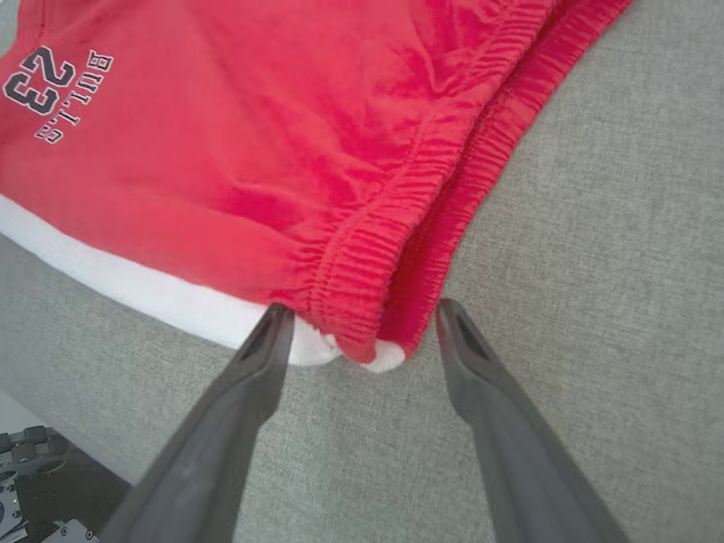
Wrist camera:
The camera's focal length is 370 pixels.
Question: More than 13 inches between the camera and the spot at column 274, row 211? True or false?
Answer: False.

Question: Give the depth of the shorts located at column 234, row 151 relative to the camera. No need to be exact. Spell it out.
Answer: Six inches.

Question: Has the spot at column 548, row 127 got more than 8 inches of space between it and the camera? True or false?
Answer: False.

Question: At what distance from the camera does the spot at column 554, row 378 appear? No need to be exact. Spell it out.
Answer: Four inches.

